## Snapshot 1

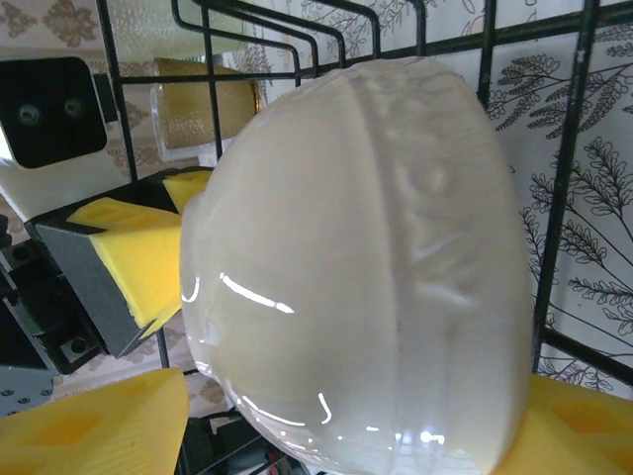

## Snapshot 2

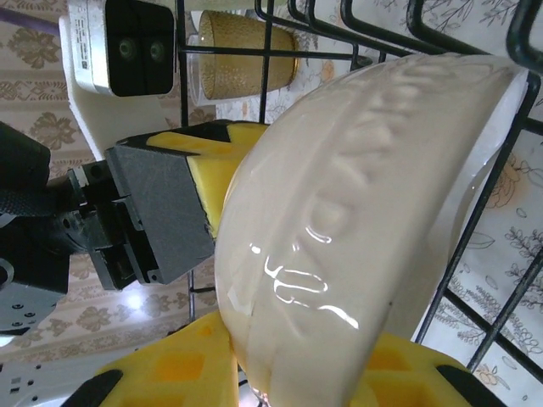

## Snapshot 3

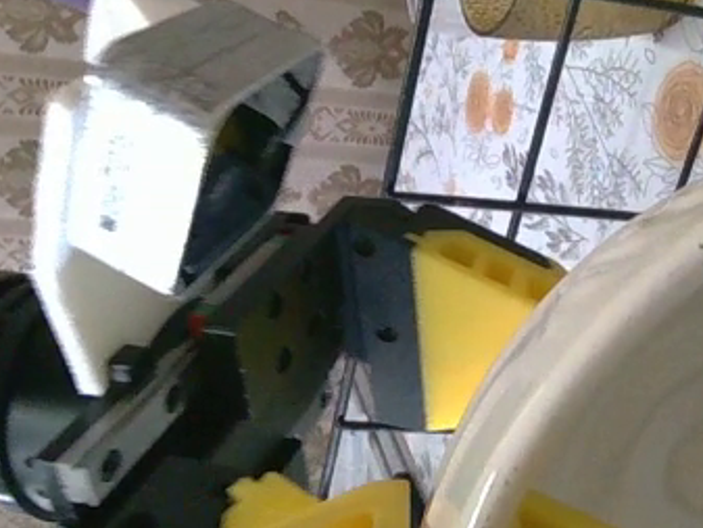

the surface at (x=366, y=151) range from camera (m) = 0.752
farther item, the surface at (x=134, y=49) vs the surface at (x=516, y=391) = surface at (x=134, y=49)
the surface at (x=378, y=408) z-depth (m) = 0.232
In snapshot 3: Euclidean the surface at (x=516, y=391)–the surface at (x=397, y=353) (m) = 0.148
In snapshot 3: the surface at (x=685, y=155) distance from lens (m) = 0.308
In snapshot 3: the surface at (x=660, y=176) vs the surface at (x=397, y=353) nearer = surface at (x=397, y=353)
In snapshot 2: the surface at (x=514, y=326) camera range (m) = 0.148
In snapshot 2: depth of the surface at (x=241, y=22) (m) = 0.285
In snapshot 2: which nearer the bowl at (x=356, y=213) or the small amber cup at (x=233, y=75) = bowl
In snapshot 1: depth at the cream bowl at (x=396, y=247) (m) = 0.060
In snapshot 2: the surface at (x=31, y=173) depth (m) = 0.176
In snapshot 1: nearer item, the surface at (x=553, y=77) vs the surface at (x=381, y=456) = surface at (x=381, y=456)
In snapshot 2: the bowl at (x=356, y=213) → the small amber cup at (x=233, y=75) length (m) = 0.265
